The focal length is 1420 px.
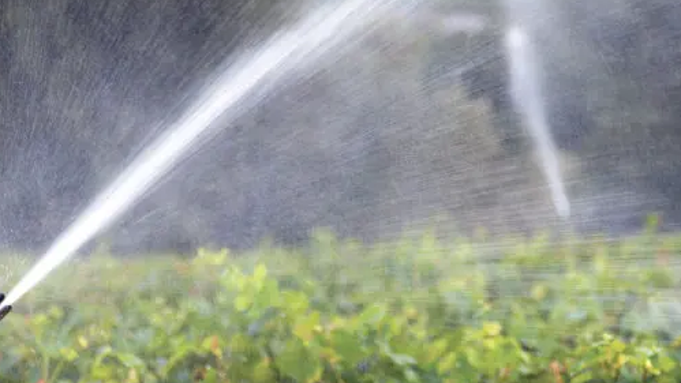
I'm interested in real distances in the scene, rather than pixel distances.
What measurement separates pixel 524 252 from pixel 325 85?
193 inches

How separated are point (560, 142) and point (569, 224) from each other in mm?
2457

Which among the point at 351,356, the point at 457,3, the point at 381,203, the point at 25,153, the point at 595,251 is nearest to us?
the point at 351,356

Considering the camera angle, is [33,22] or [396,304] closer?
[396,304]

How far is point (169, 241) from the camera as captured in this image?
10608 mm

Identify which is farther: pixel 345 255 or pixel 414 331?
pixel 345 255

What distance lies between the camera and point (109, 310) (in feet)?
13.2

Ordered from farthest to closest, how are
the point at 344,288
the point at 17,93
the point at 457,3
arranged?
the point at 457,3
the point at 344,288
the point at 17,93

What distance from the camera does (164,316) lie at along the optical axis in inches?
137

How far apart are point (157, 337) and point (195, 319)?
123 mm

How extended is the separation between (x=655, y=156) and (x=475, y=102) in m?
3.03

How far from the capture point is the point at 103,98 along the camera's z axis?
560 centimetres

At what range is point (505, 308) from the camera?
4486 millimetres

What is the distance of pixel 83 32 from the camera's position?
677cm

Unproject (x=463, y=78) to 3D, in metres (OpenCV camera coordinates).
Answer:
(1.19, -1.09, 13.79)

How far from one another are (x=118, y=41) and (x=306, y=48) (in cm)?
244

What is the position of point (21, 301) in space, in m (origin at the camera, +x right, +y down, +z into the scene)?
(-1.03, 0.36, 4.54)

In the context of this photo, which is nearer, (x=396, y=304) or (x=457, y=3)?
(x=396, y=304)

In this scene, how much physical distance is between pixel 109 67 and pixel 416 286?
2311 millimetres

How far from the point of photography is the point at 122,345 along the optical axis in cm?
300

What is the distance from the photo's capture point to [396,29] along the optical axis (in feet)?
41.3

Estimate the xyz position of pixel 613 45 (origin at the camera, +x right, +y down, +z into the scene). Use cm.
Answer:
(275, -147, 1432)

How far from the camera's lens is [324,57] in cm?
728
